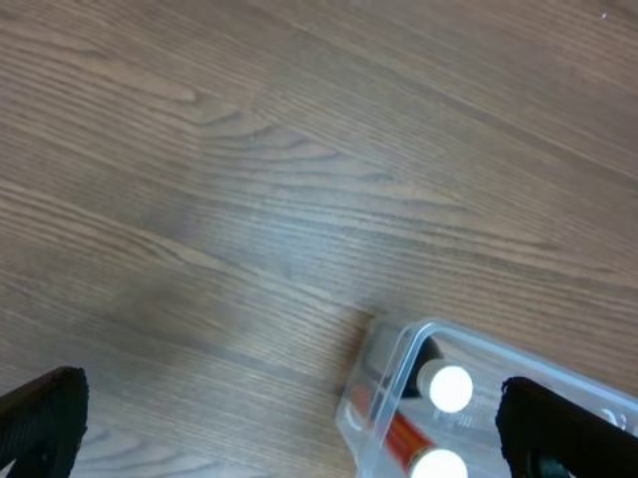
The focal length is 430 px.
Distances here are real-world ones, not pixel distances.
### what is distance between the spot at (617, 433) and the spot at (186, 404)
Approximately 33.5 cm.

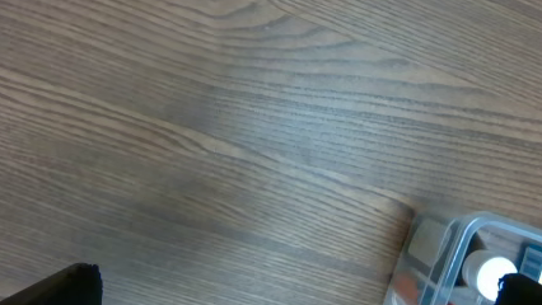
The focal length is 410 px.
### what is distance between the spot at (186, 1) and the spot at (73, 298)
Approximately 30.6 cm.

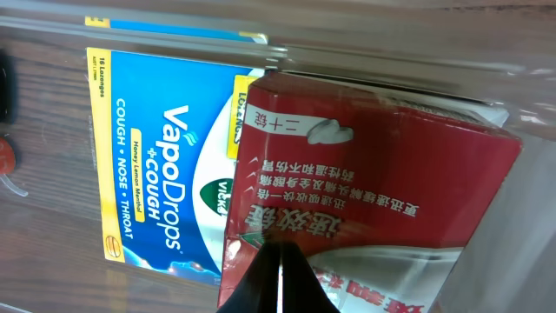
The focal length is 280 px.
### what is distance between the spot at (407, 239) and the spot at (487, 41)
Approximately 9.6 cm.

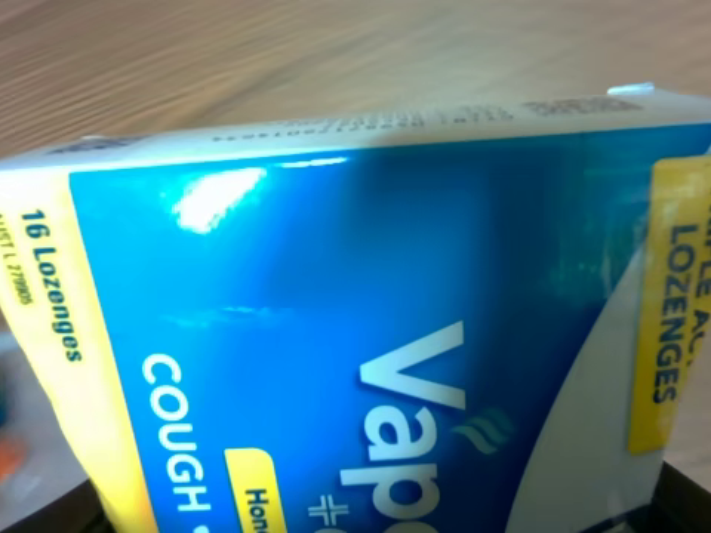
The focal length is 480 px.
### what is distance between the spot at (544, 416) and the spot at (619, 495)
Approximately 1.7 cm.

